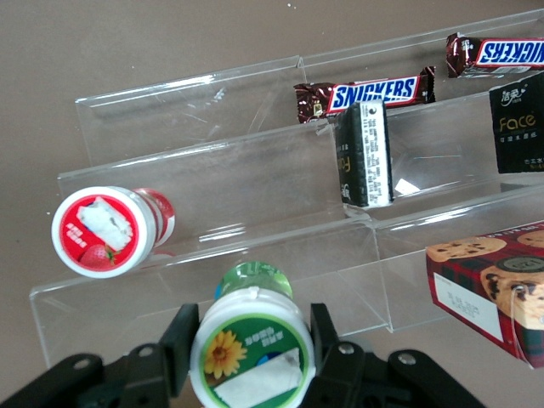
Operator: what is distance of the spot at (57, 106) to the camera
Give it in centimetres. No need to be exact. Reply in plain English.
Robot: The spot at (57, 106) sits 35 centimetres from the camera.
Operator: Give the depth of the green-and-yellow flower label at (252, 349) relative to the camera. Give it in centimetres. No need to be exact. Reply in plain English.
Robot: The green-and-yellow flower label at (252, 349) sits 13 centimetres from the camera.
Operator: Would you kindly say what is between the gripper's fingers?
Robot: A white-lidded container with a green, flower-decorated label is between the gripper's fingers.
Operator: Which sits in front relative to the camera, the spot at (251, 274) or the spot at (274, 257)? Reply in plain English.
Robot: In the depth comparison of the spot at (251, 274) and the spot at (274, 257), the closer one is the spot at (251, 274).
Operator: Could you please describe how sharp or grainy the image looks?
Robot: The image is reasonably clear, though somewhat soft and grainy.
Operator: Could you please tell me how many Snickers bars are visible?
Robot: Two Snickers bars
